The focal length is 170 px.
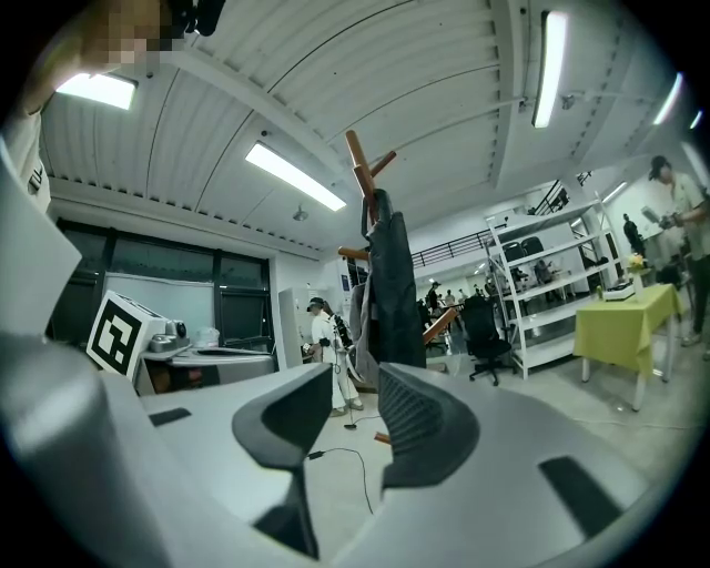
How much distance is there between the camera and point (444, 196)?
7.546ft

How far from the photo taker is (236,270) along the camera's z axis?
2.40 metres

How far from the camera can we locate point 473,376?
167.3 cm

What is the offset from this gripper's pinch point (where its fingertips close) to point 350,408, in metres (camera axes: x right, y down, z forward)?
(-0.069, 1.521, 1.650)

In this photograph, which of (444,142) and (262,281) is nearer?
(444,142)

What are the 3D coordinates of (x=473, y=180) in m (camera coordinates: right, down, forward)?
(1.724, -1.488, 1.938)

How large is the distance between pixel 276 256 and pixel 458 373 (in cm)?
334.8

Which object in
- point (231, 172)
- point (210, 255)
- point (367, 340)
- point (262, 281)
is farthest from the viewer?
point (262, 281)

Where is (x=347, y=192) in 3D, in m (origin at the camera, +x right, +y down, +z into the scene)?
(-0.107, -1.135, 1.982)

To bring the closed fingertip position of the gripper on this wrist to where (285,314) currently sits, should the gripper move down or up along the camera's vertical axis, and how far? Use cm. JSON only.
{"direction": "down", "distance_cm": 45.0}

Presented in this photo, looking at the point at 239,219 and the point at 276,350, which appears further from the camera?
the point at 276,350

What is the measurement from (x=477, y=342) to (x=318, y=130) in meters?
2.90

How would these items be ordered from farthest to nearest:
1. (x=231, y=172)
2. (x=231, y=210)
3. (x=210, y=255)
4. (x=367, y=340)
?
(x=210, y=255), (x=231, y=210), (x=231, y=172), (x=367, y=340)

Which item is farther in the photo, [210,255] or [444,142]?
[210,255]

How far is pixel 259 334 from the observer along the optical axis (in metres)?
2.40

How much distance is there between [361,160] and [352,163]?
1.54m

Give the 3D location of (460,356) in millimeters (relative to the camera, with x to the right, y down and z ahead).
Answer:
(1508, 1090, 2051)

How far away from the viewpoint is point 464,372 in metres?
1.90

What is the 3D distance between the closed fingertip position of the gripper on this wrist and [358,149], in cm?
47.4

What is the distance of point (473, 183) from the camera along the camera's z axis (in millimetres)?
2004

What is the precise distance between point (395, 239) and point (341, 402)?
2.11 metres

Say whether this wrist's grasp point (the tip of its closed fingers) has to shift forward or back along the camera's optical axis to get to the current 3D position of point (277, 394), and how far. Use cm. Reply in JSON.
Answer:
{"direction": "back", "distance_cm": 4.9}

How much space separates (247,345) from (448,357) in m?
3.00

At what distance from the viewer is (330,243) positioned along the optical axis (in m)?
3.26

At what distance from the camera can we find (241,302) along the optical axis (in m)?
2.31

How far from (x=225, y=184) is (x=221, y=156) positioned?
0.37 meters

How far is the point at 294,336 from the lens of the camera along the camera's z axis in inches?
86.79
